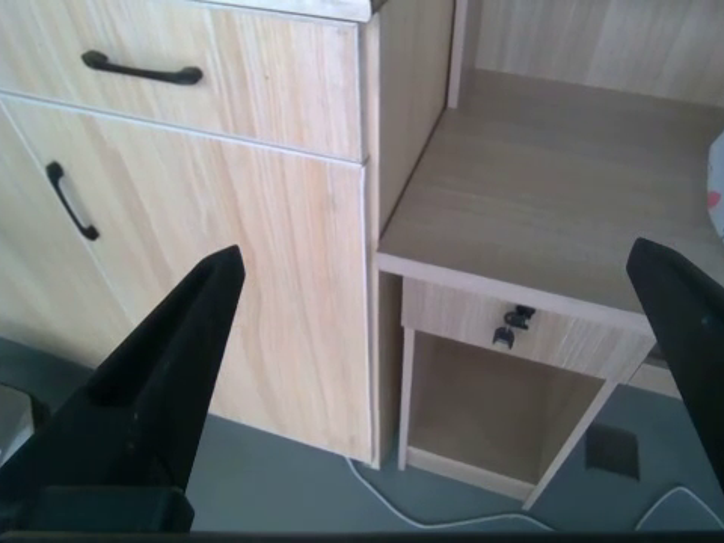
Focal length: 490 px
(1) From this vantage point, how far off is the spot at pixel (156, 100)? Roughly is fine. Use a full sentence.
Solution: The spot at pixel (156, 100) sits 0.50 meters from the camera.
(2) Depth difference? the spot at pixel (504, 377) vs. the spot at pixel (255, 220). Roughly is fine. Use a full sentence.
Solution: In this image, the spot at pixel (504, 377) is behind the spot at pixel (255, 220) by roughly 0.45 meters.
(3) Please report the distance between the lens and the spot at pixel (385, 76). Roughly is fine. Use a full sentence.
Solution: Relative to the camera, the spot at pixel (385, 76) sits at a depth of 0.44 meters.
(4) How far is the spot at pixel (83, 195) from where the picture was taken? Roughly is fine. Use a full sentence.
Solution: From the viewpoint of this photo, the spot at pixel (83, 195) is 0.66 meters away.
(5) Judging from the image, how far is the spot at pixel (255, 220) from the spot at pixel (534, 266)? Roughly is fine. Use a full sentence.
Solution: In the real scene, the spot at pixel (255, 220) and the spot at pixel (534, 266) are separated by 0.31 meters, point to point.
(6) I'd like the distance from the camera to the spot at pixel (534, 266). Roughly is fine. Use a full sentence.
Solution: The range from the camera to the spot at pixel (534, 266) is 0.52 meters.
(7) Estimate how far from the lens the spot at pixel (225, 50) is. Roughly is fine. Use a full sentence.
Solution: The spot at pixel (225, 50) appears at a camera distance of 0.43 meters.
